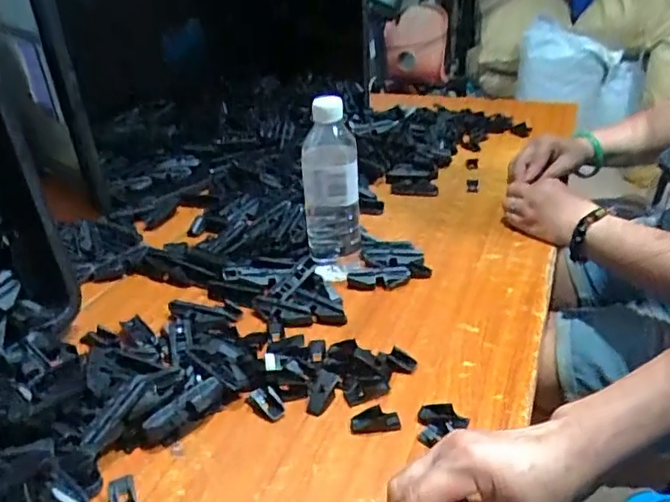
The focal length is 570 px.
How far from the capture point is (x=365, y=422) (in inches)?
18.97

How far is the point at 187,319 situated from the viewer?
23.89 inches

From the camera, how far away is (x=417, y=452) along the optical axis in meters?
0.46

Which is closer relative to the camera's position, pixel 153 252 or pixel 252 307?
pixel 252 307

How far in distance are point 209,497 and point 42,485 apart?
0.384 feet

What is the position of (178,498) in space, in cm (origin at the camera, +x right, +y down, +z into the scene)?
(-12.0, 19.0, 42.8)

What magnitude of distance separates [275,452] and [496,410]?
0.20 metres

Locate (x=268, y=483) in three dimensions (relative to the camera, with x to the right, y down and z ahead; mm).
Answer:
(-52, 181, 435)

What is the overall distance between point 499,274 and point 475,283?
0.04 metres

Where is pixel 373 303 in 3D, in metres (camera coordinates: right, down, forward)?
(0.044, 0.060, 0.652)

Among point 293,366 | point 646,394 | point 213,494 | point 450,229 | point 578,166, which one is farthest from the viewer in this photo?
point 578,166

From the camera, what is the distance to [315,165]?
2.112 ft

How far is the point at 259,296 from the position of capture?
64.1 centimetres

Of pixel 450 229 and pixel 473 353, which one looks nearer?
pixel 473 353

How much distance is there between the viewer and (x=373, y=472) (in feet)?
1.45

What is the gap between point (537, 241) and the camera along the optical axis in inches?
30.19

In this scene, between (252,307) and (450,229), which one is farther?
(450,229)

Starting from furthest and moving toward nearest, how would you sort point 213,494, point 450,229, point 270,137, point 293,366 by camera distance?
point 270,137 > point 450,229 > point 293,366 > point 213,494

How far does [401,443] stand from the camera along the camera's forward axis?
466 millimetres

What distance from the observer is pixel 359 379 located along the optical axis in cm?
52.8

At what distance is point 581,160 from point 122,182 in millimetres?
744

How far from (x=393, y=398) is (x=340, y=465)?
0.09 m

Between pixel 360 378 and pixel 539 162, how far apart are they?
21.53 inches
